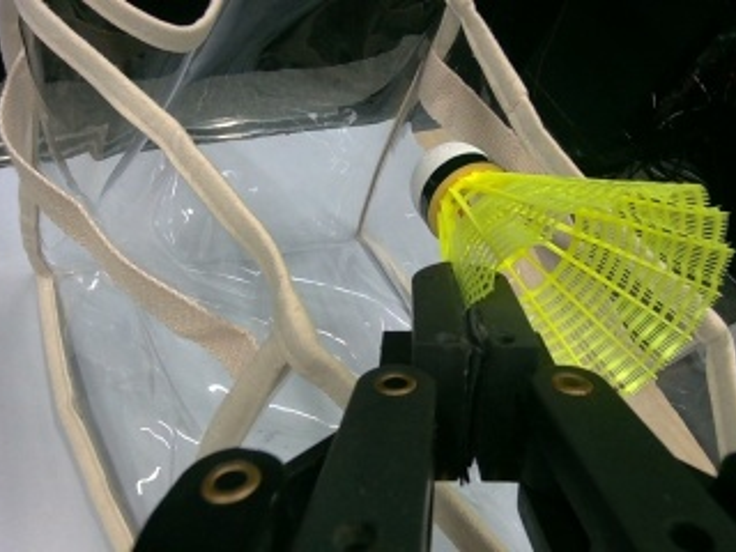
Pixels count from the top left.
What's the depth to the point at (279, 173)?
That's 0.419 meters.
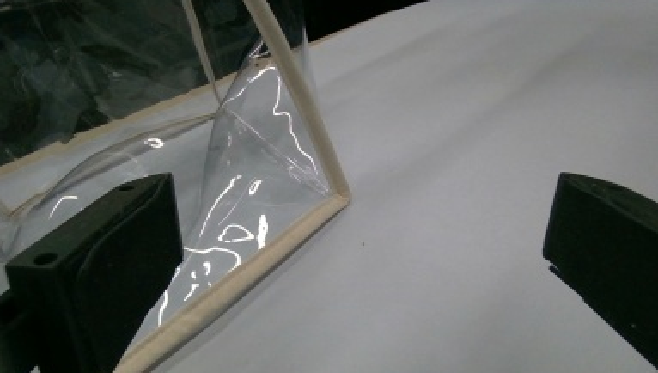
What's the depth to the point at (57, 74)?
That's 0.346 meters.
